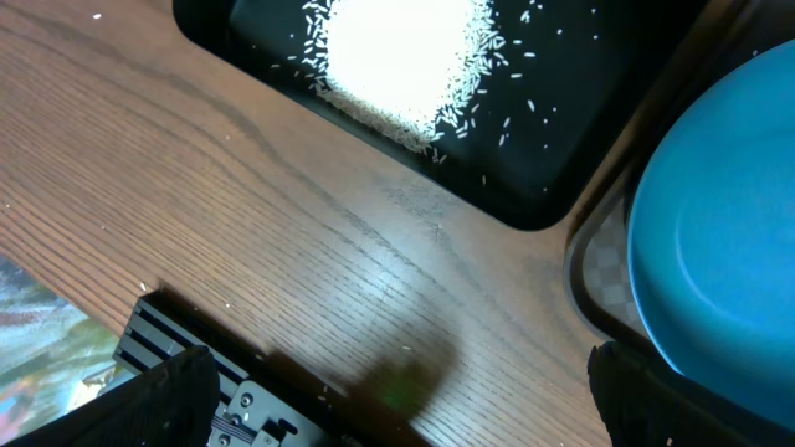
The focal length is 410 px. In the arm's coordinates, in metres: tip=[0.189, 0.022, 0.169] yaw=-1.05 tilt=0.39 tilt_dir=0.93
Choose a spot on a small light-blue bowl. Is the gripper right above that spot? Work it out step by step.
Small light-blue bowl: at (711, 253)
Where the gripper would land: (443, 249)
Gap right in the image ~ 0.162 m
Gap up in the image ~ 0.004 m
Image right, in the arm's axes = (cos(yaw), sin(yaw)) = (cos(-1.05), sin(-1.05)) = (0.498, -0.867)
Image up, in the arm's axes = (-sin(yaw), cos(yaw)) = (0.867, 0.498)
Move = gap right * image right + gap up * image up = 0.162 * (0.498, -0.867) + 0.004 * (0.867, 0.498) = (0.084, -0.138) m
Target = tip + move = (0.189, 0.022) + (0.084, -0.138) = (0.273, -0.116) m
Distance to move = sqrt(0.084**2 + (-0.138)**2) = 0.162 m
Lined up (within 0.02 m)? 0.162 >= 0.02, so no
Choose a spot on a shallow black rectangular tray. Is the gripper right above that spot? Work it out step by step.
Shallow black rectangular tray: at (589, 78)
Where the gripper would land: (443, 249)
Gap right in the image ~ 0.086 m
Gap up in the image ~ 0.108 m
Image right, in the arm's axes = (cos(yaw), sin(yaw)) = (cos(-1.05), sin(-1.05)) = (0.498, -0.867)
Image up, in the arm's axes = (-sin(yaw), cos(yaw)) = (0.867, 0.498)
Move = gap right * image right + gap up * image up = 0.086 * (0.498, -0.867) + 0.108 * (0.867, 0.498) = (0.136, -0.021) m
Target = tip + move = (0.189, 0.022) + (0.136, -0.021) = (0.325, 0.001) m
Distance to move = sqrt(0.136**2 + (-0.021)**2) = 0.138 m
Lined up (within 0.02 m)? 0.138 >= 0.02, so no
